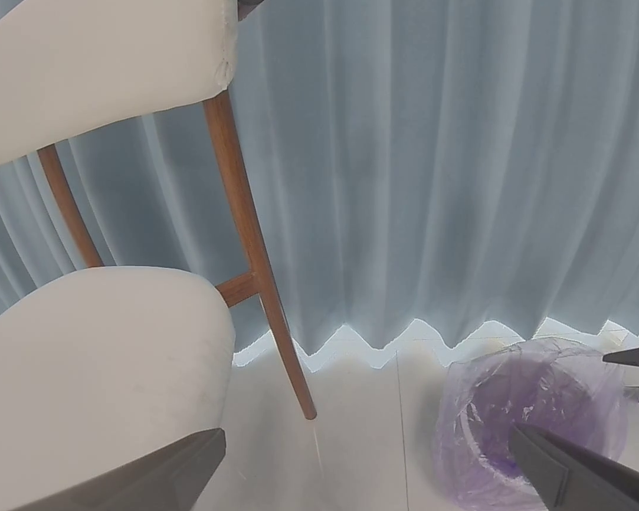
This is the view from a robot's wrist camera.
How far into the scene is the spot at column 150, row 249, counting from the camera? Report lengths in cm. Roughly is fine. about 62 cm
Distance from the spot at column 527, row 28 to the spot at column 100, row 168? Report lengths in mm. about 733 mm
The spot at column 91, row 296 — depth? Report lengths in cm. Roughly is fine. about 31 cm
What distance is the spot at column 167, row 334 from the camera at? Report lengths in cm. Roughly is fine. about 24 cm
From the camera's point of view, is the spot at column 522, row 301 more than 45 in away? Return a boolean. false
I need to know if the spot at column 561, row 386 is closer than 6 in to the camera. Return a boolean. false
